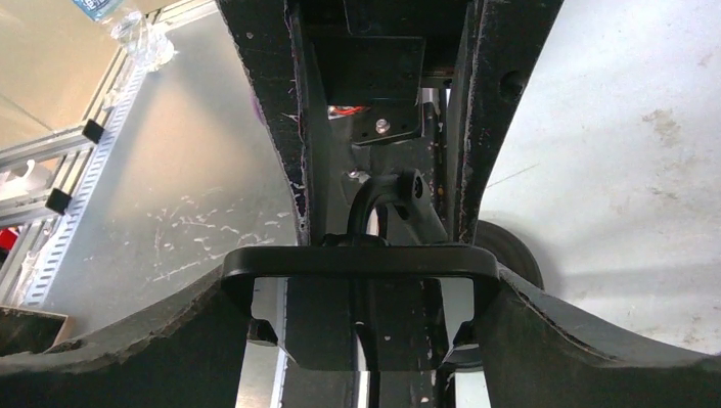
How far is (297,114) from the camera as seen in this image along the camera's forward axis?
13.6 centimetres

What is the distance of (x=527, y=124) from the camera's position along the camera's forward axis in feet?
1.239

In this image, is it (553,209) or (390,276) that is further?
(553,209)

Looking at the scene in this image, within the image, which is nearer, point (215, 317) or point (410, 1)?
point (215, 317)

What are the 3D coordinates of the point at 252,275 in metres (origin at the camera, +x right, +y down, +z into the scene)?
(-0.027, 0.018, 0.108)

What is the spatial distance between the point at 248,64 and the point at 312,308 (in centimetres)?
7.2

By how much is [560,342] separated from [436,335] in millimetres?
60

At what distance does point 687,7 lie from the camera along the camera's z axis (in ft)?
1.225

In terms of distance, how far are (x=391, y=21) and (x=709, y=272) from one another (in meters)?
0.263

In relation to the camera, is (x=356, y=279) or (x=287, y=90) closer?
(x=356, y=279)

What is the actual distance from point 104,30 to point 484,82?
2.299ft

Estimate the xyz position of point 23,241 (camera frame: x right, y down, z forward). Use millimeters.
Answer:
(-462, 52, 599)

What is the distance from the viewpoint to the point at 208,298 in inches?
4.11

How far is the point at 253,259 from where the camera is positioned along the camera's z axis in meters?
0.110

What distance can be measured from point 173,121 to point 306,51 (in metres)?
0.530

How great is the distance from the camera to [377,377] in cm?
31.3

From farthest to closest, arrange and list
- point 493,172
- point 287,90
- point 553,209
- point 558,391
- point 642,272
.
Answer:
point 493,172
point 553,209
point 642,272
point 287,90
point 558,391

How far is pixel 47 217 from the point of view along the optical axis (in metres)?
0.597

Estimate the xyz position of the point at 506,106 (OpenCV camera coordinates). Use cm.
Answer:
(4.3, -2.9, 13.0)

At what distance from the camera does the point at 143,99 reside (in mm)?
667

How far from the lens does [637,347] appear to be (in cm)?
7.0

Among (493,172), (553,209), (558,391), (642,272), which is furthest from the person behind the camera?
(493,172)

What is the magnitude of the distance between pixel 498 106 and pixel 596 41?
33.5 centimetres
